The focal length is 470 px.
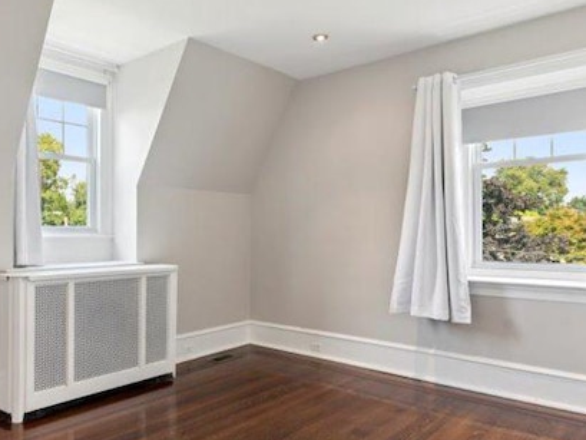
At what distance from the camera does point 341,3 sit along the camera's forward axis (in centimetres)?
299

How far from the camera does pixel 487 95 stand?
365cm

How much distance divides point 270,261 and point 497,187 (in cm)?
209

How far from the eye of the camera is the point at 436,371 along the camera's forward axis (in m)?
3.64

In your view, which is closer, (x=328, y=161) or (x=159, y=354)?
(x=159, y=354)

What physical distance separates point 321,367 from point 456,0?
2835mm

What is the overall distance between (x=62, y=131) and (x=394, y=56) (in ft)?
8.93

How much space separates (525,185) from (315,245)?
170 cm

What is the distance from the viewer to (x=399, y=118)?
153 inches

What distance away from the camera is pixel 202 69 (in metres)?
3.62

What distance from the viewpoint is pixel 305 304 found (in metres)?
4.39

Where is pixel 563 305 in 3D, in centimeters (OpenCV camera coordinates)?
(172, 56, 322)

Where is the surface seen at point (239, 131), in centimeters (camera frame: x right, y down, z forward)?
(-50, -81, 428)

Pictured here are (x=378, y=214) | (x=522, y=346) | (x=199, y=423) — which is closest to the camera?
(x=199, y=423)

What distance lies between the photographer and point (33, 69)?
2.71 metres

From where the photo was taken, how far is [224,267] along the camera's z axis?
4489mm

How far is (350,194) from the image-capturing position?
415cm

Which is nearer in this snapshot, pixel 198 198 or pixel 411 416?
pixel 411 416

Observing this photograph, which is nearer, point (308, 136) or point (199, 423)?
point (199, 423)

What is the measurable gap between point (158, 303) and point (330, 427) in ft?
5.05

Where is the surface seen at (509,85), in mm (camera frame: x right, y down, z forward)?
(1495, -940, 3524)

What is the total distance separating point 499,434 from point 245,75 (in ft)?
10.3

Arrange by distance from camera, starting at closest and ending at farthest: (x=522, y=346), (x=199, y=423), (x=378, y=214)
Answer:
(x=199, y=423) < (x=522, y=346) < (x=378, y=214)
